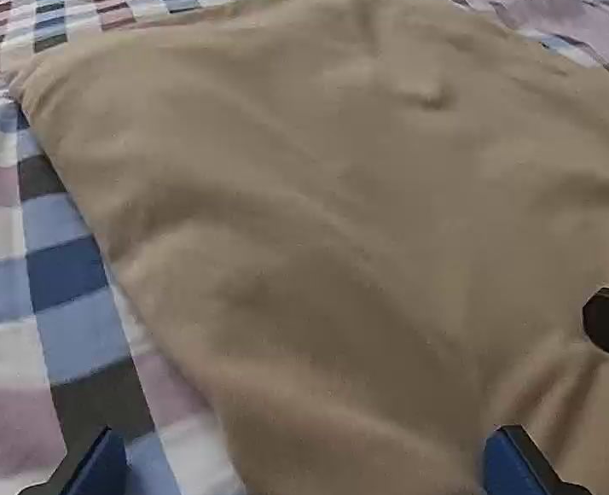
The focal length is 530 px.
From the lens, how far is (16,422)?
0.11m

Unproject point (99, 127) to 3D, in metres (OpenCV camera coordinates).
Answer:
(-0.068, -0.041, 0.162)

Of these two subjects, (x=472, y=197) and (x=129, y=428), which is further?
(x=472, y=197)

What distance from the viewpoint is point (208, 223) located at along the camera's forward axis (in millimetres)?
135

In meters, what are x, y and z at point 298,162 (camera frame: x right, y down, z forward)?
(-0.002, -0.026, 0.158)

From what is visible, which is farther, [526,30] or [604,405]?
[526,30]

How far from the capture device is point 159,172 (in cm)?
14.5

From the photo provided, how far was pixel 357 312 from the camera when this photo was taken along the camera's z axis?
12.4 cm

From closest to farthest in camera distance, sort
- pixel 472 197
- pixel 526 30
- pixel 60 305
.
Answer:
pixel 60 305
pixel 472 197
pixel 526 30

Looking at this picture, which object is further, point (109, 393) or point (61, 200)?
point (61, 200)

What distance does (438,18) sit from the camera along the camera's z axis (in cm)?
27.0

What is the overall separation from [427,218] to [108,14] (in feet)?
1.03

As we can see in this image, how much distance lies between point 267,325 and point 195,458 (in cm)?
3.5

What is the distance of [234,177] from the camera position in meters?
0.14

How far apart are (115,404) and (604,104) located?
24.4 centimetres

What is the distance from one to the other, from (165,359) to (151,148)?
0.208ft

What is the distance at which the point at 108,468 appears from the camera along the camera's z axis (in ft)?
0.33

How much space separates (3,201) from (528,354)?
176 millimetres

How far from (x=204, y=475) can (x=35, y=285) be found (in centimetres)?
8.0

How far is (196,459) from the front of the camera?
11.1cm

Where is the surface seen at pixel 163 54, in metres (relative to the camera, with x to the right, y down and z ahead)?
(-0.053, -0.074, 0.185)

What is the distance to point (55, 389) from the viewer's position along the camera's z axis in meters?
0.12

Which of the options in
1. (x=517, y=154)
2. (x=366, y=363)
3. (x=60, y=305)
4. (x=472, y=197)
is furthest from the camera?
(x=517, y=154)
